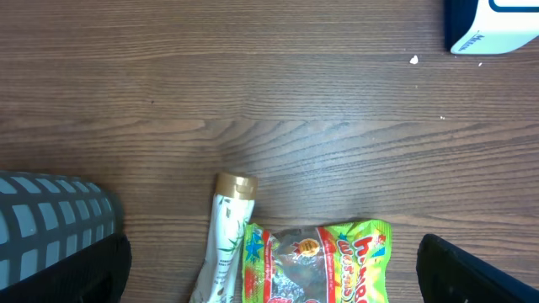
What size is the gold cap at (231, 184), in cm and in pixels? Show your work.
Real size ≈ 4.6 cm
Opposite edges: (216, 182), (256, 189)
Apparent size = √((256 - 216)² + (189 - 182)²) = 41 px
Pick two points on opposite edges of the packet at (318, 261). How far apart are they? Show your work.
Real size ≈ 17.1 cm
Opposite edges: (242, 261), (387, 261)
Apparent size = 387 - 242 = 145 px
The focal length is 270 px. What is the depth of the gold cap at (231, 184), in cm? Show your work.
Distance = focal length · real size / apparent size = 270 · 4.6 / 41 = 30.3 cm
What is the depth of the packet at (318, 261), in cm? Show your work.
Distance = focal length · real size / apparent size = 270 · 17.1 / 145 = 31.8 cm
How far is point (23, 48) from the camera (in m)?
0.358
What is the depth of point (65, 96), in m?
0.355
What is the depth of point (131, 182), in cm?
34.9
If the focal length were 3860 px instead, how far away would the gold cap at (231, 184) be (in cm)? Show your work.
Distance = focal length · real size / apparent size = 3860 · 4.6 / 41 = 433.1 cm
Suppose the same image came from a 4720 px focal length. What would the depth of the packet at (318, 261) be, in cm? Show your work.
Distance = focal length · real size / apparent size = 4720 · 17.1 / 145 = 556.6 cm
